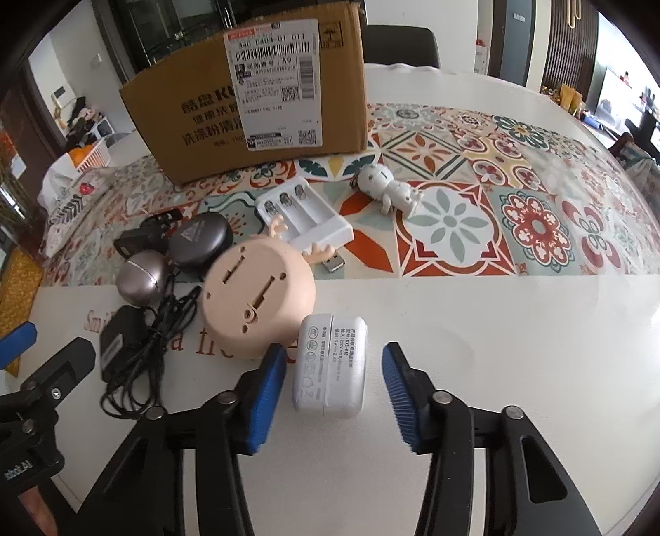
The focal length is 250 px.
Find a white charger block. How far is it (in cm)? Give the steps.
Pixel: (331, 363)
Edges: (296, 361), (365, 369)
Size in pixels = sqrt((365 - 296)^2 + (369 - 361)^2) = 69 px
Physical size ≈ 2.8 cm
Distance = focal length * physical size / size in pixels = 250 * 2.8 / 69 = 10.1 cm
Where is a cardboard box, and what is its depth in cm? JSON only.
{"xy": [182, 105], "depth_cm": 16.5}
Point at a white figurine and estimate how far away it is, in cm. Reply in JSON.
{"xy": [374, 179], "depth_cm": 17.4}
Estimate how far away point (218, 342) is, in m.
0.131
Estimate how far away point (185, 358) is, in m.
0.153
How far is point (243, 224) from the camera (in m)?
0.205
